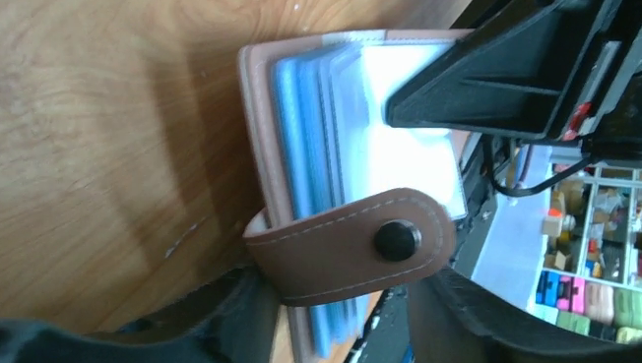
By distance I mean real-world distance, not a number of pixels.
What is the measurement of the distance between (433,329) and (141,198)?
78mm

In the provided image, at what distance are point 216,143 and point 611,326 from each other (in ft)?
14.707

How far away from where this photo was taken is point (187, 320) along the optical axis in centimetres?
7.7

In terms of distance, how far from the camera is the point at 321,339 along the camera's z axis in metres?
0.137

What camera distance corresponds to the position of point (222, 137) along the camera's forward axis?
12.8 centimetres

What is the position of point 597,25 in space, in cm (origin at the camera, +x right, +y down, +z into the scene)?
(11.3, -6.4, 16.7)

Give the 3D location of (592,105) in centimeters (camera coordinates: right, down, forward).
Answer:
(12.4, -3.5, 18.6)

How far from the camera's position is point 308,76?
0.374 feet

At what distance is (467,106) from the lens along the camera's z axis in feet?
0.624

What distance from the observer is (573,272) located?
401.6 cm

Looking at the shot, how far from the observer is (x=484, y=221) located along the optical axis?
38.9cm

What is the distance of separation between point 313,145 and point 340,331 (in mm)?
65

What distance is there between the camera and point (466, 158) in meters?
0.332

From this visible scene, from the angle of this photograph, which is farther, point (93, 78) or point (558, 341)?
point (93, 78)

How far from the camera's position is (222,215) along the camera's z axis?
0.132 m

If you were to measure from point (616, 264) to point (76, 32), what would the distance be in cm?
492.1

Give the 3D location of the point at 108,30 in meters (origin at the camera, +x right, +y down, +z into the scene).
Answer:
(-0.047, -0.034, 0.099)

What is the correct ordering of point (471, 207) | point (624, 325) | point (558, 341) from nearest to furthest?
point (558, 341)
point (471, 207)
point (624, 325)

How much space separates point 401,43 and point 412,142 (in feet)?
0.143

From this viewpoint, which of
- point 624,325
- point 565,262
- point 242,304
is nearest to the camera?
point 242,304

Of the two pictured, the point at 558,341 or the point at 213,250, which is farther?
the point at 213,250

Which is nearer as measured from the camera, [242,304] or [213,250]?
[242,304]

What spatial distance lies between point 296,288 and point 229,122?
54 mm
